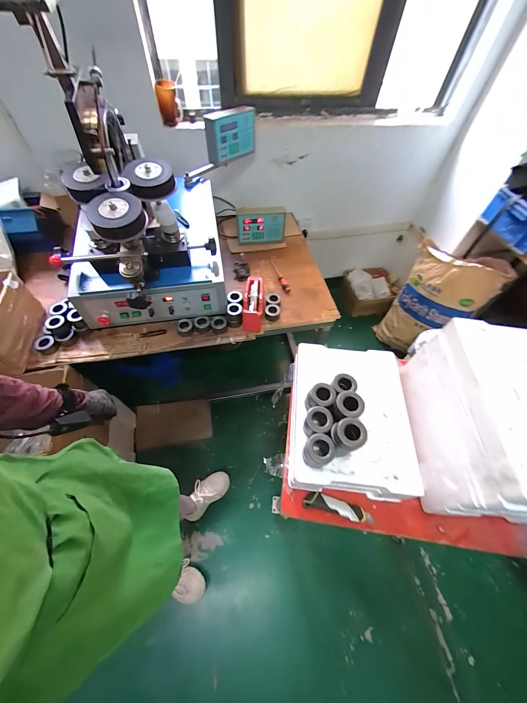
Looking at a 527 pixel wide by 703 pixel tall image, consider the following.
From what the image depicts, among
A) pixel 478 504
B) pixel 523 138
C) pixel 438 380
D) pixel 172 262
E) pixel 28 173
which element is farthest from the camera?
pixel 523 138

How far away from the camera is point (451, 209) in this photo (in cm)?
166.7

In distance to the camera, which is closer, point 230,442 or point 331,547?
point 331,547

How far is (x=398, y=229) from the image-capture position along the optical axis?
5.469ft

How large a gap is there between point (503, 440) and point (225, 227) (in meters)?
1.399

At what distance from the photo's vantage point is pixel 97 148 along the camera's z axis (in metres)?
0.619

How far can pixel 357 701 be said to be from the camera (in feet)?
2.894

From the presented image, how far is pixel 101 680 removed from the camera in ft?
2.933

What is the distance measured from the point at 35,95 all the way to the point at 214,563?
1.801 m

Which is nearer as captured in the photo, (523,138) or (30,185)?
(30,185)

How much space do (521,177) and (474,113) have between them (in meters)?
0.434

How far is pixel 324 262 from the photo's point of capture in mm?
1826

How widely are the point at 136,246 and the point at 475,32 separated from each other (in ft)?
5.190

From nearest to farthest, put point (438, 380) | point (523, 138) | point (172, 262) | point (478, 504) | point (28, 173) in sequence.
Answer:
point (478, 504) → point (438, 380) → point (172, 262) → point (28, 173) → point (523, 138)

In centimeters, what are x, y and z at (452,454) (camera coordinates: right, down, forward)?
(39.5, 21.6, 53.7)

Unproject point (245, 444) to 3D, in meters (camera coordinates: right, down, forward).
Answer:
(-0.094, 0.493, 1.363)

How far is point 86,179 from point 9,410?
0.644m

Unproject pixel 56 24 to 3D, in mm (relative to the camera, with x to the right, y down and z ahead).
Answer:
(-387, -612, 481)

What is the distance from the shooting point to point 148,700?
0.885 m

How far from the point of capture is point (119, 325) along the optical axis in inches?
37.45

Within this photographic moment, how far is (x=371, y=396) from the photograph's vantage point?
0.691 meters

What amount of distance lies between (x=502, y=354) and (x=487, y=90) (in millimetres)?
1339
